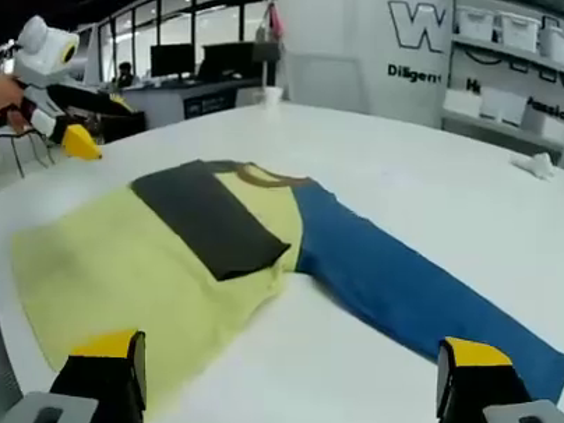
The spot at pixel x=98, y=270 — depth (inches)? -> It's about 11 inches away.
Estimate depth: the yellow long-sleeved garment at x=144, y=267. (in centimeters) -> Somewhere near 29 centimeters.
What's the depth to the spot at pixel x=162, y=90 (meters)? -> Around 2.22 meters.
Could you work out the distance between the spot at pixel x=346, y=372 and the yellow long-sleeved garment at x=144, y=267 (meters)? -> That's roughly 0.23 meters.
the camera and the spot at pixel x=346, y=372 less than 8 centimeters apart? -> No.
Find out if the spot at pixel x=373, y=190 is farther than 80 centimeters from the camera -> No.
